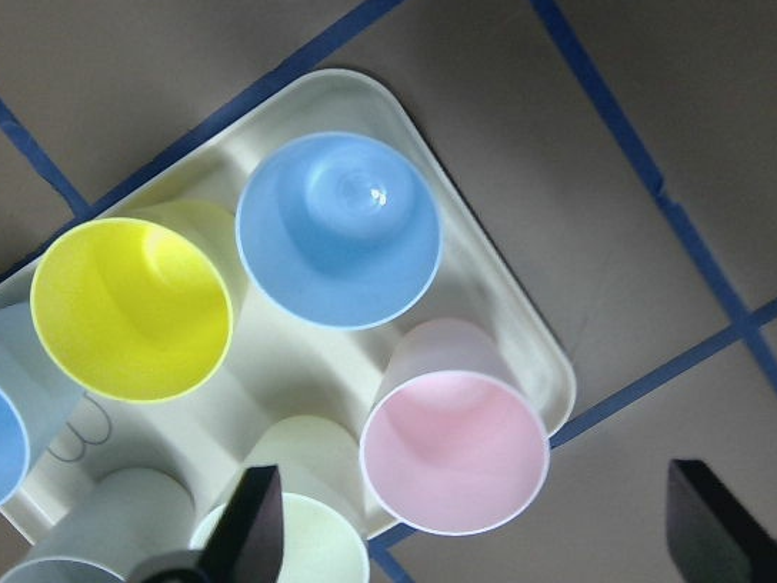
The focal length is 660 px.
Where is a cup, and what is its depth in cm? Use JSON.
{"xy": [17, 400], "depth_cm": 25.2}
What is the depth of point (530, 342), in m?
0.33
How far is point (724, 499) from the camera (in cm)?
12.6
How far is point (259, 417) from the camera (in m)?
0.34
